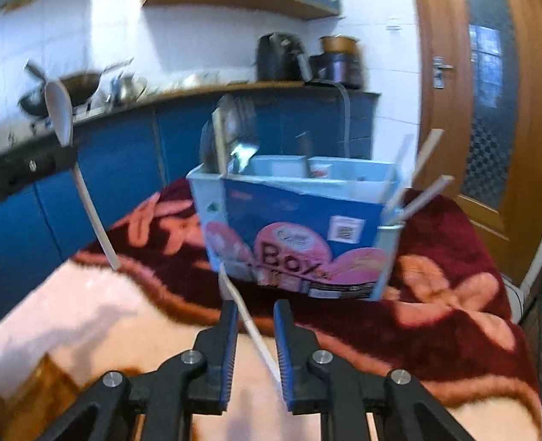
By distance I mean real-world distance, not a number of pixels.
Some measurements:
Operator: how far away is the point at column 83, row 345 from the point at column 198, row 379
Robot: 19.7cm
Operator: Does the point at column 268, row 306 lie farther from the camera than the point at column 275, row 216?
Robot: yes
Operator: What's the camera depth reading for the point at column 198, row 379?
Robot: 6.4cm
